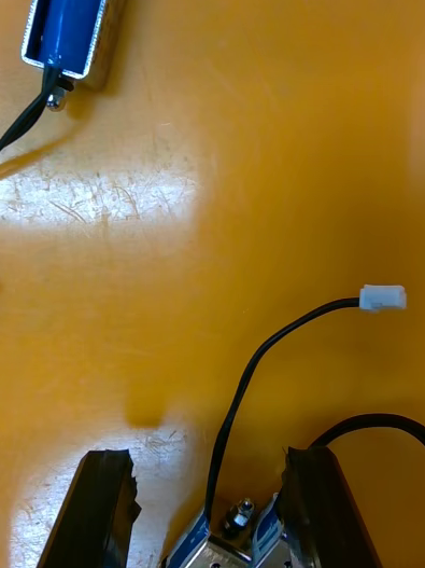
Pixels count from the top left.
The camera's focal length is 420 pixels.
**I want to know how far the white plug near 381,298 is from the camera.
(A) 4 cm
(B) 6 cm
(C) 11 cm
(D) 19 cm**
C

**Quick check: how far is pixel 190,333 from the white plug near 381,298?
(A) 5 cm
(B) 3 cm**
A

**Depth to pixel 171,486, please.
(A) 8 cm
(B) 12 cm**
B

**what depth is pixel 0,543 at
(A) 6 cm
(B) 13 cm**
B

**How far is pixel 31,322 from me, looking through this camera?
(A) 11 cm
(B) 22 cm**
A

